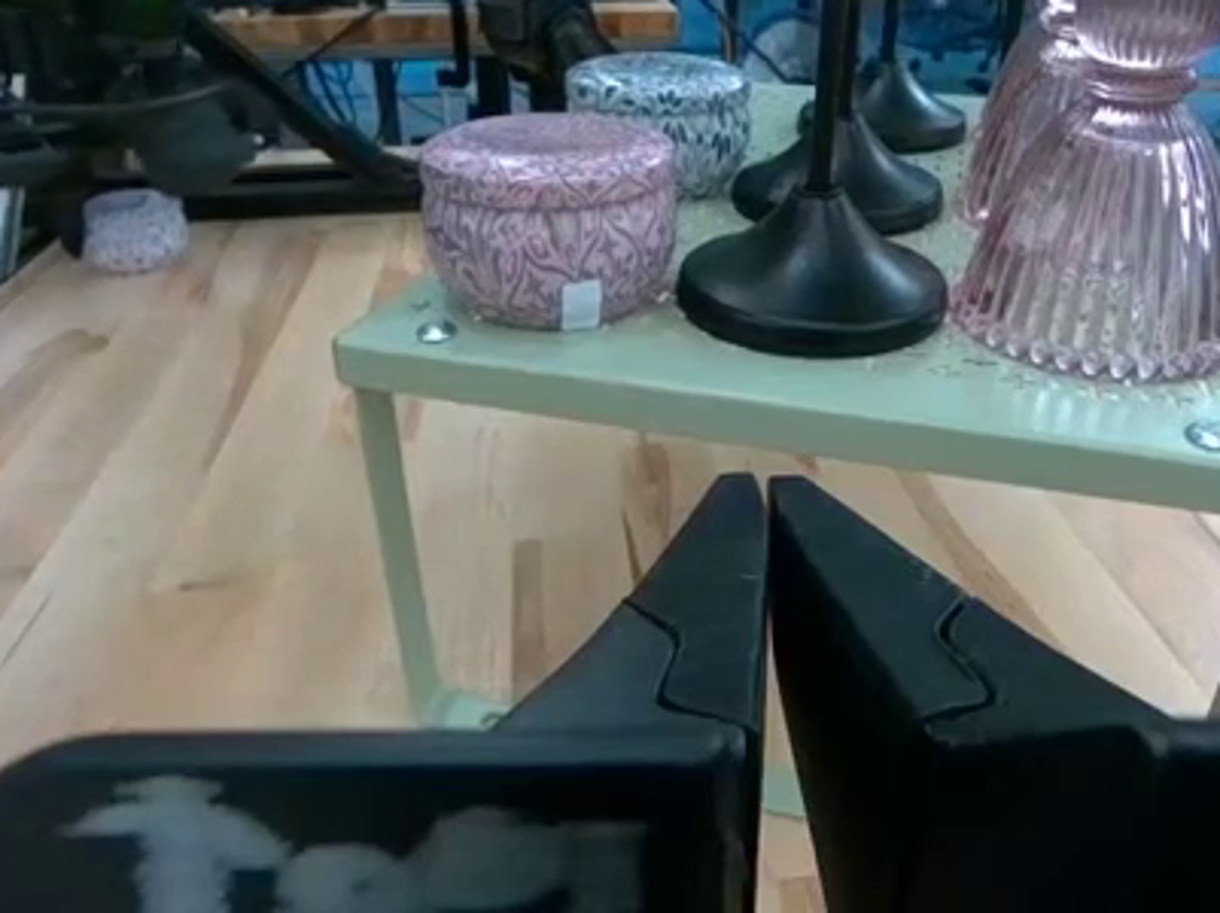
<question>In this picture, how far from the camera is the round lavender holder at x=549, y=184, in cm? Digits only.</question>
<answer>22.1</answer>
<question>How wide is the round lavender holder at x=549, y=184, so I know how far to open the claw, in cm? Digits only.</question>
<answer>5.9</answer>
